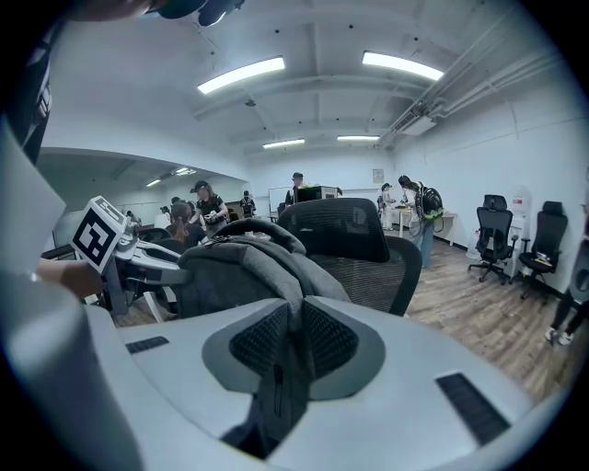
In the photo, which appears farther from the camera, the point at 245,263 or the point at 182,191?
the point at 182,191

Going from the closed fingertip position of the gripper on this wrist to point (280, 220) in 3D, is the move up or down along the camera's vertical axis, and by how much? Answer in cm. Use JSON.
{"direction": "up", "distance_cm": 9.1}

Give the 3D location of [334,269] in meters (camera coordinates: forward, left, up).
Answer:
(0.414, -0.117, -0.119)

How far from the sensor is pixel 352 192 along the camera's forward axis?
498.8 cm

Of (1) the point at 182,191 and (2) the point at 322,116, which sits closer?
(2) the point at 322,116

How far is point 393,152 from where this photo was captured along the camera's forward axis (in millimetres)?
4330

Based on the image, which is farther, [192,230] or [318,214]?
[192,230]

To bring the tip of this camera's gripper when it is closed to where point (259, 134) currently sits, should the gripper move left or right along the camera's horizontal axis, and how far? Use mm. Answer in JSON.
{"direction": "left", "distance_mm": 1231}

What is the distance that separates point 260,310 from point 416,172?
5.170 m

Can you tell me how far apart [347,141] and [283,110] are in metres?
2.581

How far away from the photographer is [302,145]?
462.4 cm

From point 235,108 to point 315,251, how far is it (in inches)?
157.10

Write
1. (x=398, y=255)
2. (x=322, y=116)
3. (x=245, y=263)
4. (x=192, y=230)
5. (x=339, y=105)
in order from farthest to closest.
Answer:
(x=322, y=116) > (x=339, y=105) > (x=192, y=230) > (x=398, y=255) > (x=245, y=263)

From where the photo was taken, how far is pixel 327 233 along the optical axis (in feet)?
1.334

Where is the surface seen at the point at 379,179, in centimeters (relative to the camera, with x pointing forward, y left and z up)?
(472.8, -319.9, 200.4)

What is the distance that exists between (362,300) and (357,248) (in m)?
0.160

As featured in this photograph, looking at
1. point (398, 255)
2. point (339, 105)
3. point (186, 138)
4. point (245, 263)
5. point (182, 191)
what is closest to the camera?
point (245, 263)

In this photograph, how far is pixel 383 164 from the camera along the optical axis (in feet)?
14.961

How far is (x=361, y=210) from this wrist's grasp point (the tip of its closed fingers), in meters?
0.312

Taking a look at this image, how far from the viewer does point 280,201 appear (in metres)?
5.454

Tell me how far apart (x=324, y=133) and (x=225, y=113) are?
9.943 ft

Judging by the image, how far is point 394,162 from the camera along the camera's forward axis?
4.395 m

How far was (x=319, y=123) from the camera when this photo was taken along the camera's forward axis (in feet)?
11.716

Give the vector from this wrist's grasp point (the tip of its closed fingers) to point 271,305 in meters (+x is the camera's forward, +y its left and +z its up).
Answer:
(-0.016, 0.010, 0.000)

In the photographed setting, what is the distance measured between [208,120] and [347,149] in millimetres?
4679

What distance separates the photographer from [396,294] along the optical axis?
31.6 cm

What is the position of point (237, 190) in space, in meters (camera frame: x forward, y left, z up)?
(5.253, 2.370, 1.651)
